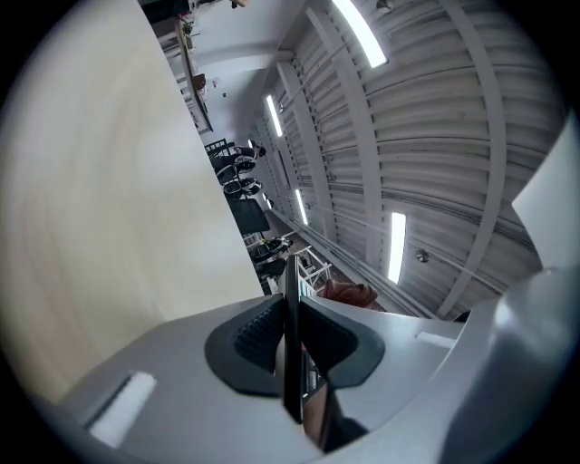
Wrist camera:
Of the two, the spot at pixel column 291, row 210 and the spot at pixel column 405, row 183, the farther is the spot at pixel column 291, row 210.
Of the two, the spot at pixel column 351, row 155 and the spot at pixel column 364, row 287, the farther is the spot at pixel column 351, row 155.
Of the two, the spot at pixel column 282, row 144 and the spot at pixel column 310, row 103, the farther is the spot at pixel column 282, row 144.
The photo places the spot at pixel column 360, row 239 at a depth of 11 feet.
